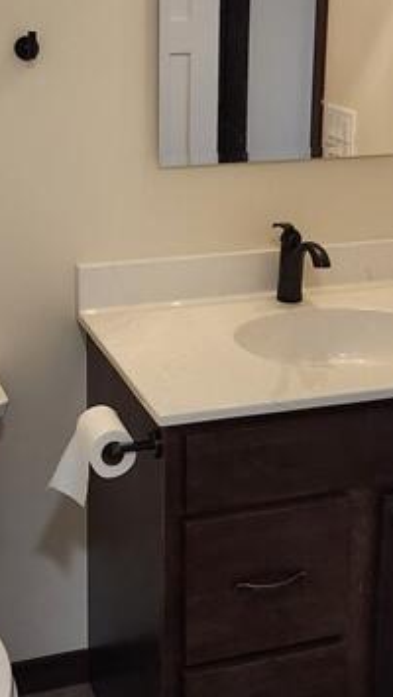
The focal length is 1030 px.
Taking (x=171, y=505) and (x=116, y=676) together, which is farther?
(x=116, y=676)

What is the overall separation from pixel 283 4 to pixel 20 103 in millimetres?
598

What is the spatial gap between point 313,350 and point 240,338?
0.20 meters

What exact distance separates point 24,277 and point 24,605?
0.76 m

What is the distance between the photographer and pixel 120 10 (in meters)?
2.01

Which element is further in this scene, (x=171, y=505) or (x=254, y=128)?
(x=254, y=128)

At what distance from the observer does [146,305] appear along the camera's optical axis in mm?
2222

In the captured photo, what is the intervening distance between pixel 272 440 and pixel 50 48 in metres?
0.88

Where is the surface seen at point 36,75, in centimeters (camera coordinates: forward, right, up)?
(199, -32, 55)

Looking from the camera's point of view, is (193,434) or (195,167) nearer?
(193,434)

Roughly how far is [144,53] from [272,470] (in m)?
0.88

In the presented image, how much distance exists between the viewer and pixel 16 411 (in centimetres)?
221

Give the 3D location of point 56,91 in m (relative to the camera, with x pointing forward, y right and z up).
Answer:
(2.02, -0.28, 0.52)

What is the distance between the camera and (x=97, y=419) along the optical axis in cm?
184

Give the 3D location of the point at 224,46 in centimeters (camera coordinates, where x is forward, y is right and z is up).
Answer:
(209, 6, 63)

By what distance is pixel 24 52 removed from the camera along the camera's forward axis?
1944 mm

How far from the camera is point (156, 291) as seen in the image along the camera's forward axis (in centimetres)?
222

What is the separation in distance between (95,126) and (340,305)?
0.66 metres

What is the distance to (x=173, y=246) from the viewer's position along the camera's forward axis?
2225mm

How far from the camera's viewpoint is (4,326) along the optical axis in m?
2.15

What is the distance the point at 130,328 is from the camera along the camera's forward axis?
2.09 m
